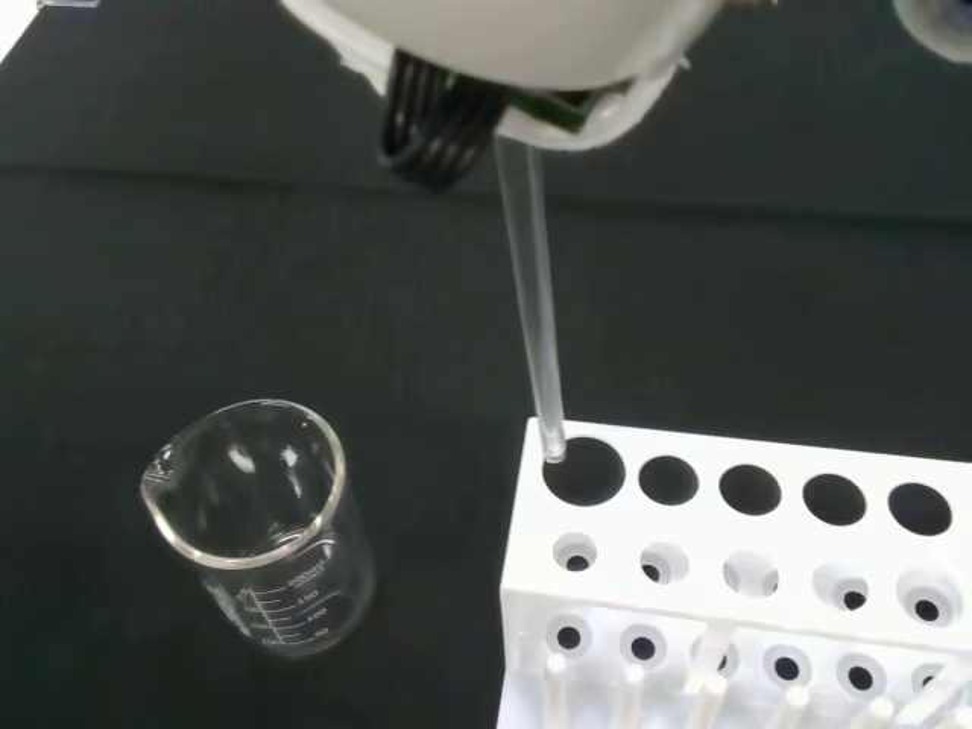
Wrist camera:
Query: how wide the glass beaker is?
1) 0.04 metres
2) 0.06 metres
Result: 2
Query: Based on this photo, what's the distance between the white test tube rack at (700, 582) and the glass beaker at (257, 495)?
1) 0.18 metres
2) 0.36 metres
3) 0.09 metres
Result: 1
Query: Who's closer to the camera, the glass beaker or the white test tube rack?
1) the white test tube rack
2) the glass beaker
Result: 1
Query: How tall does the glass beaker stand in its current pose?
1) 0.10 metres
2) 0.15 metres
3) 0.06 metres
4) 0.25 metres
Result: 1
